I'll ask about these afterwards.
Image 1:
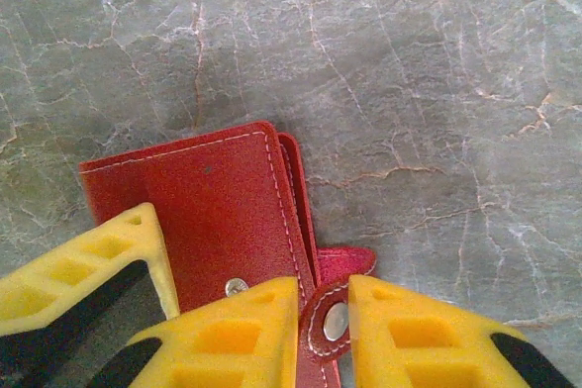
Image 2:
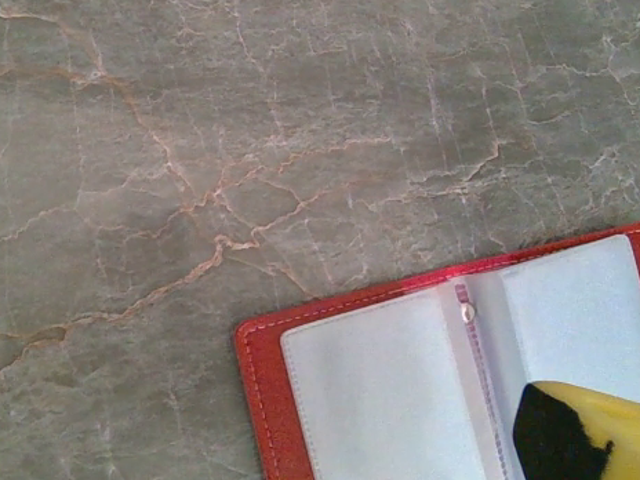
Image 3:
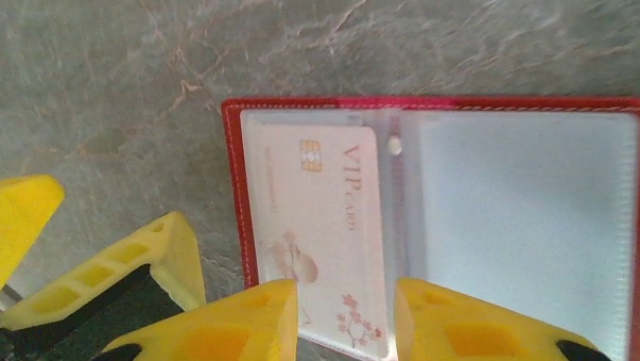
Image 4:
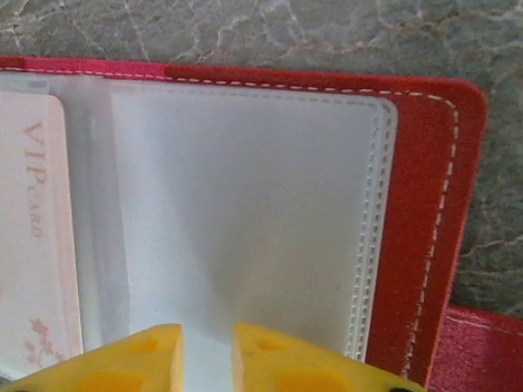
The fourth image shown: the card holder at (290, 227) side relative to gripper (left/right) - right
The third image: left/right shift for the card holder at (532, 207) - 5.3 cm to the right
